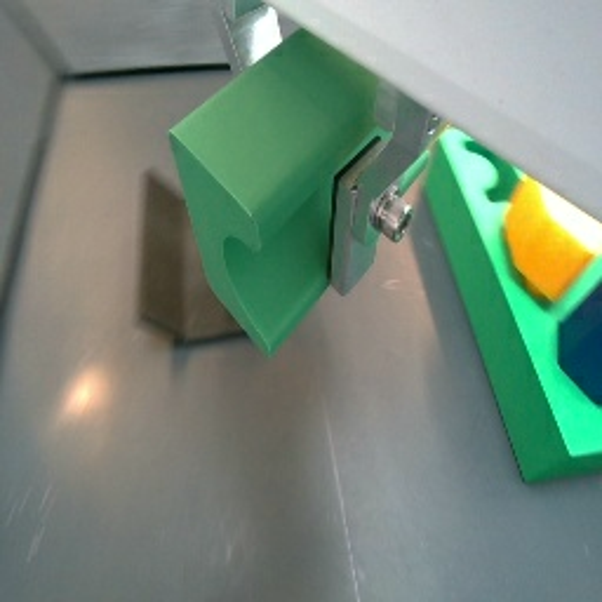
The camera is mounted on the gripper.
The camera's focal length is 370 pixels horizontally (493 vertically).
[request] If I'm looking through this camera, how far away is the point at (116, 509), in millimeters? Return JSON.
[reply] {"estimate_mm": 240}
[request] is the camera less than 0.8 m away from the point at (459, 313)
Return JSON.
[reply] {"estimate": true}
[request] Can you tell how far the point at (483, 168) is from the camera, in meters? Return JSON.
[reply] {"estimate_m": 0.319}
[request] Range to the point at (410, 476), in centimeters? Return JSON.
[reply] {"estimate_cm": 25.6}
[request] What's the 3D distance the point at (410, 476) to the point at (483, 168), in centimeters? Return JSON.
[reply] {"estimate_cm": 20.8}
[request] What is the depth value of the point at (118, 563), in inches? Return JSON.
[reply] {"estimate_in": 8.9}
